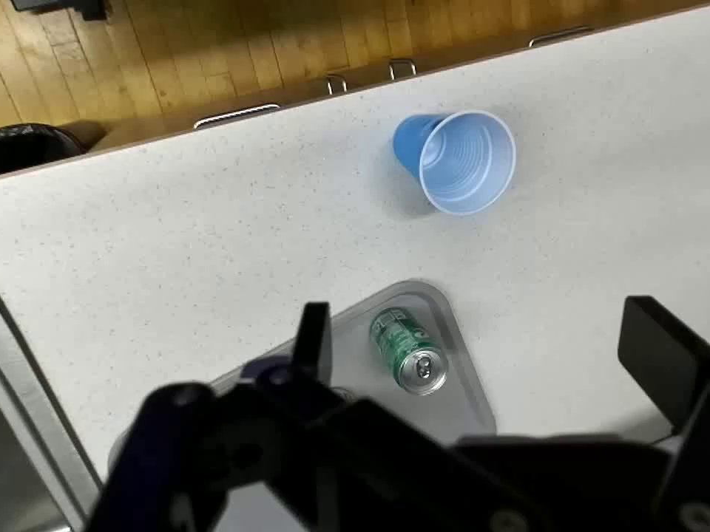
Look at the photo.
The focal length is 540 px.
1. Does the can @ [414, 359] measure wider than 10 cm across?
No.
